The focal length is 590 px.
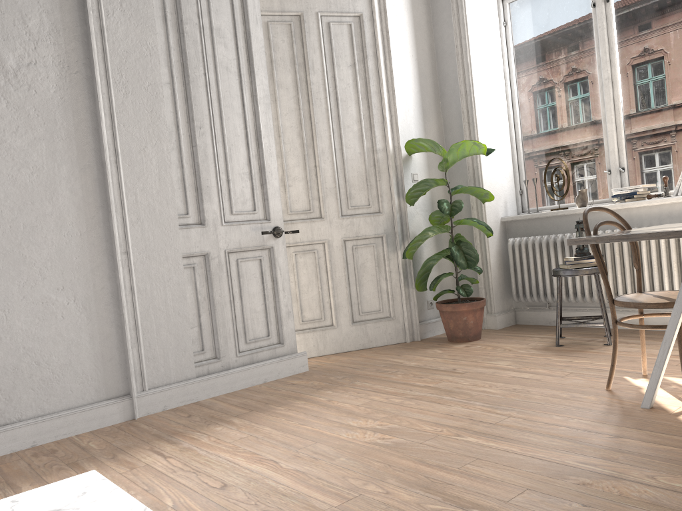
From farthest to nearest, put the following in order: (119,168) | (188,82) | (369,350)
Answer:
(369,350), (188,82), (119,168)

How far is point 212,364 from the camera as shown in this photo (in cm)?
371

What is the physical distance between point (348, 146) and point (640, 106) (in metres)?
2.21

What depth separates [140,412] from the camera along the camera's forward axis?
3357 mm

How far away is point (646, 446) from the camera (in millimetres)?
2191

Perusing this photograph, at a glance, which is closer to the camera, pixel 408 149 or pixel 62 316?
pixel 62 316

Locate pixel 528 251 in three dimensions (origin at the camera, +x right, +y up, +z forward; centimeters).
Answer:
(154, 7, 486)

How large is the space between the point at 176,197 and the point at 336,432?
5.85ft

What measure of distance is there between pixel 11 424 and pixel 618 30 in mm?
4808

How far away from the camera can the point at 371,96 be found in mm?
4733

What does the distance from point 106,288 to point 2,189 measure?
72cm

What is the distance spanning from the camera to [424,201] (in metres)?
5.03

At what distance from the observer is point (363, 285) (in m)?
4.74

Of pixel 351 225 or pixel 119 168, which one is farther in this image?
pixel 351 225

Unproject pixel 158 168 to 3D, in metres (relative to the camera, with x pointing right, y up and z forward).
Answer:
(-1.09, 0.55, 3.52)

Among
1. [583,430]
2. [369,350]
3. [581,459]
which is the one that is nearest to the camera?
[581,459]

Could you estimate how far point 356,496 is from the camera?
6.65 feet

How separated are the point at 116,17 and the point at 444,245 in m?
3.09

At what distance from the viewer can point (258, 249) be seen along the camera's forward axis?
3983 millimetres

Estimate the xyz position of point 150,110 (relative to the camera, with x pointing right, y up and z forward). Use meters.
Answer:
(-1.13, 0.89, 3.51)

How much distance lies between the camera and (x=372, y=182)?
4.76m

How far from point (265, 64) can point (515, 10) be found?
2.44m
